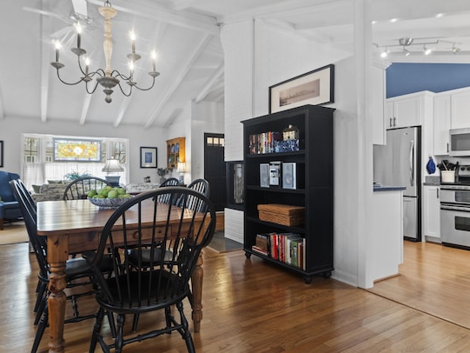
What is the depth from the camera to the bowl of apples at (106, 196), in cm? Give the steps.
Edge pixels: (87, 197), (131, 197)
Real span across the line of sight ~ 32.6 cm
Apparent span = 131 - 87 = 44 px
Focal length ~ 300 px
Distance = focal length * real span / apparent span = 300 * 32.6 / 44 = 222.3 cm
